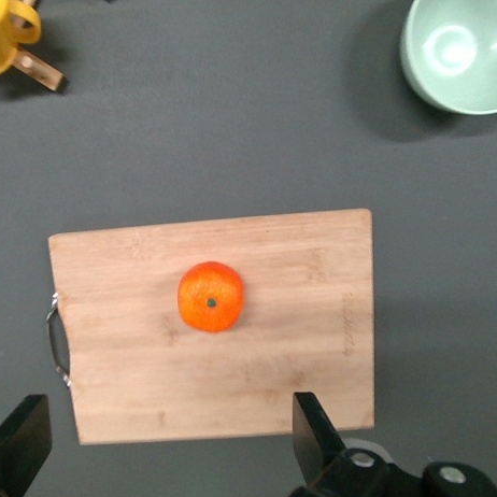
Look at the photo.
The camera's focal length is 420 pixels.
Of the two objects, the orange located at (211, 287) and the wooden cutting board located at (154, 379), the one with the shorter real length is the orange.
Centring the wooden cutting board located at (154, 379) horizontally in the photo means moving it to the right.
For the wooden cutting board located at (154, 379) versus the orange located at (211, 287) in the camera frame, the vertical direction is down.
